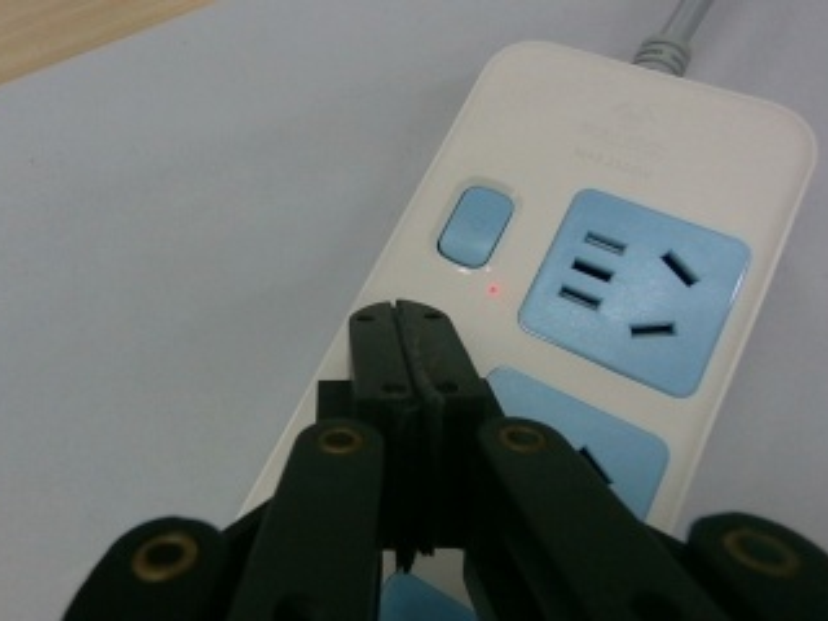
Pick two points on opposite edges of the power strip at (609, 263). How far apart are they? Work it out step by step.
Physical size ~ 6.9 cm
Edges: (427, 172), (749, 333)
Size in the image = sqrt((749 - 427)**2 + (333 - 172)**2) = 360 px
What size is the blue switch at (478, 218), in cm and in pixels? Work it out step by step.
Physical size ~ 1.8 cm
Edges: (456, 263), (493, 189)
Size in the image = sqrt((493 - 456)**2 + (263 - 189)**2) = 83 px
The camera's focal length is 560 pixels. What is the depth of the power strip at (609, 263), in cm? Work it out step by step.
Distance from the camera = focal length * physical size / size in the image = 560 * 6.9 / 360 = 10.7 cm
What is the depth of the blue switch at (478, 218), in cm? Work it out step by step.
Distance from the camera = focal length * physical size / size in the image = 560 * 1.8 / 83 = 12.1 cm
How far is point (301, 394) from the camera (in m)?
0.144
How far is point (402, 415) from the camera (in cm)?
7.5
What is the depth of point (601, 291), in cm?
10.8
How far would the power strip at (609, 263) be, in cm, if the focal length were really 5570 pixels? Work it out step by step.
Distance from the camera = focal length * physical size / size in the image = 5570 * 6.9 / 360 = 106.8 cm
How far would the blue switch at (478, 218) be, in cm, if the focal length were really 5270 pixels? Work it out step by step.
Distance from the camera = focal length * physical size / size in the image = 5270 * 1.8 / 83 = 114.3 cm
